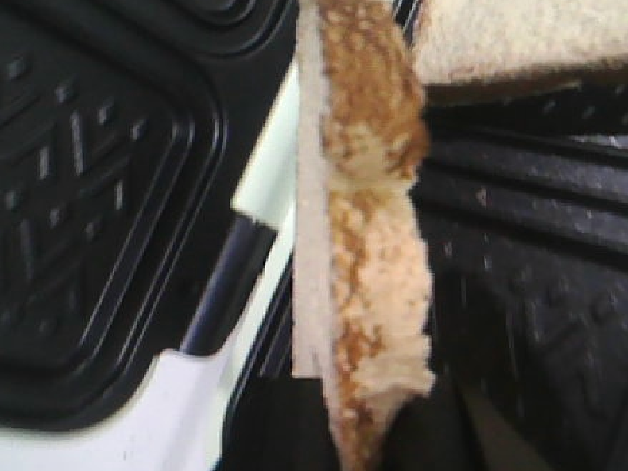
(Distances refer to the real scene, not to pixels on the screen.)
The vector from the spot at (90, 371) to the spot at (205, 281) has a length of 1.8 inches.
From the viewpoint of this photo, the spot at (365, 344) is 3.6 inches away.
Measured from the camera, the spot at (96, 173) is 8.8 inches away.
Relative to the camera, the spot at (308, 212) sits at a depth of 4.8 inches.
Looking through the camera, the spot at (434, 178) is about 9.0 inches away.
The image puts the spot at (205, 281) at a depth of 9.6 inches.
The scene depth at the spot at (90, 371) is 9.0 inches.
